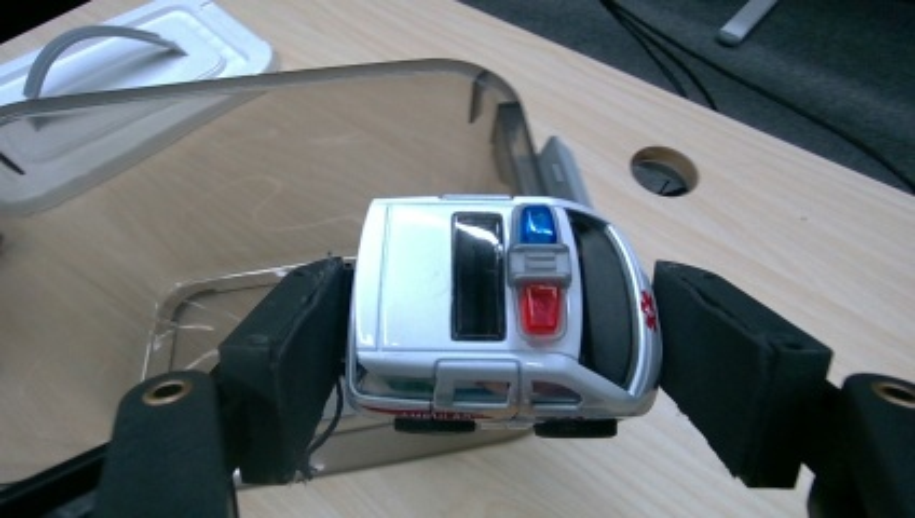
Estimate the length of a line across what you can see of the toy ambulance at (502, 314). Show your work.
True size ≈ 5.2 cm
Edge pixels: (352, 310), (656, 319)
Apparent size = √((656 - 352)² + (319 - 310)²) = 304 px
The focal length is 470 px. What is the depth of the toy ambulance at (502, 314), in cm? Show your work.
Depth = focal length × true size / apparent size = 470 × 5.2 / 304 = 8.0 cm
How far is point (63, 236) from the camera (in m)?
0.237
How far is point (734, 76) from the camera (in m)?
1.369
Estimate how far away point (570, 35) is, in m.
1.478
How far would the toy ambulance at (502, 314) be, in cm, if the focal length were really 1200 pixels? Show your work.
Depth = focal length × true size / apparent size = 1200 × 5.2 / 304 = 20.5 cm
